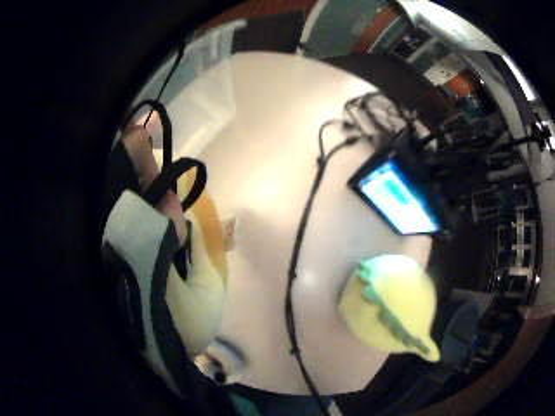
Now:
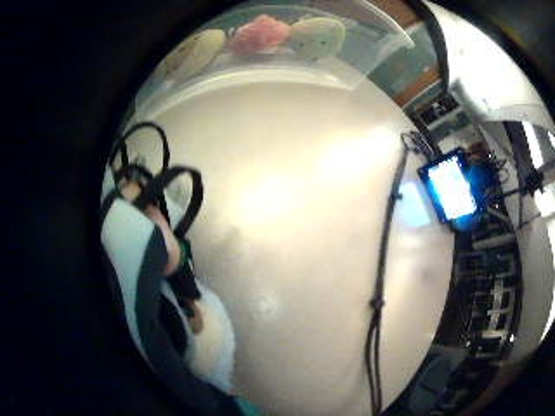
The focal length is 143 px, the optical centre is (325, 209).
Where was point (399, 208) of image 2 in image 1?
[304, 269]
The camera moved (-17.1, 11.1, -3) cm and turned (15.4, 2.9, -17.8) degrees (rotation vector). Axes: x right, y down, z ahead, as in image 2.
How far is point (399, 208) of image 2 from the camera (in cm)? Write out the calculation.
Same point in image 1: (304, 269)
Lens distortion: too large to triangulate
Estimated depth: about 18.1 cm
